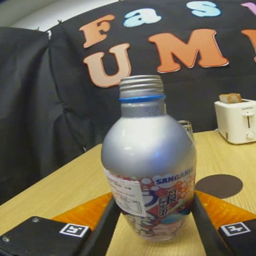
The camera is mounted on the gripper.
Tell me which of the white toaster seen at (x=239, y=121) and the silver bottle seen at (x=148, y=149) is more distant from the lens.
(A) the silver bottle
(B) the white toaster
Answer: (B) the white toaster
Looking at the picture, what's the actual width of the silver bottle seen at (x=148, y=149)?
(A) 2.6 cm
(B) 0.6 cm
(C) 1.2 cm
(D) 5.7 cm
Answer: (D) 5.7 cm
